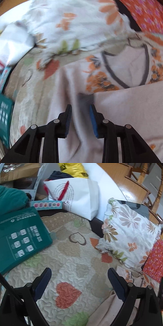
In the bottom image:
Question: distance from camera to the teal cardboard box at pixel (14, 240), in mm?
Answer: roughly 186 mm

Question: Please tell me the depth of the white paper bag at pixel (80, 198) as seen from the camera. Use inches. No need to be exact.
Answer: roughly 18 in

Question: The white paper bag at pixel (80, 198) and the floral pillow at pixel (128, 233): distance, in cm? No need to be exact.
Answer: roughly 39 cm

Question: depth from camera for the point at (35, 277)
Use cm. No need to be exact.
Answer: roughly 20 cm

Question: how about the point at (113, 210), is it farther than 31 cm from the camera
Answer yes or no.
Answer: yes

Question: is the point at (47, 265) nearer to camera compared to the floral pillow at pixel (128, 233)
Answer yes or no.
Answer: yes

